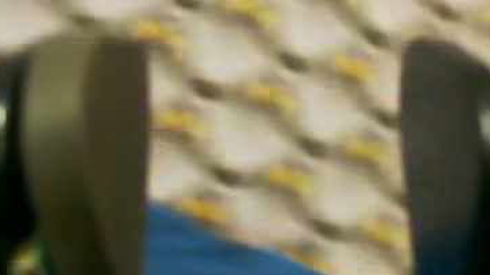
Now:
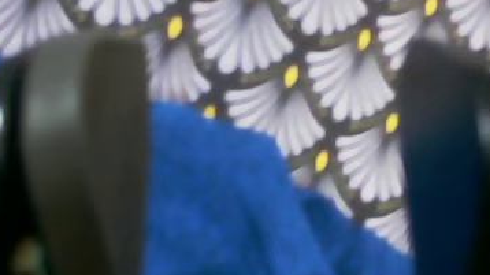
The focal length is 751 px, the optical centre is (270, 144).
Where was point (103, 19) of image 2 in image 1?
[226, 165]
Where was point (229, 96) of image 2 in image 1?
[327, 246]
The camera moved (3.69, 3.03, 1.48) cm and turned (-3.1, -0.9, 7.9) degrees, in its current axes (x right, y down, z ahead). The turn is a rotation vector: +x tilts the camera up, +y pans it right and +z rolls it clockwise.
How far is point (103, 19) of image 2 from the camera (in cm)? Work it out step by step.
Same point in image 1: (226, 165)
Lens distortion: small
Corrected for the turn = (226, 165) rotated by (3.1, 0.9, -7.9) degrees = (238, 130)
Parallax in x = 238 - 103 = 135 px
Pixels from centre = 238 - 270 = -32 px
Depth = (focal length × move right - pixels from centre × move ahead) / parallax = (751 × 3.69 - (-32) × 1.48) / 135 = (2771.19 - (-47.36)) / 135 = 2818.55 / 135 = 20.9 cm
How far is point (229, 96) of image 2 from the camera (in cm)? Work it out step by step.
Same point in image 1: (327, 246)
Lens distortion: small
Corrected for the turn = (327, 246) rotated by (3.1, 0.9, -7.9) degrees = (349, 196)
Parallax in x = 349 - 229 = 120 px
Pixels from centre = 349 - 270 = 79 px
Depth = (focal length × move right - pixels from centre × move ahead) / parallax = (751 × 3.69 - 79 × 1.48) / 120 = (2771.19 - 116.92) / 120 = 2654.27 / 120 = 22.1 cm
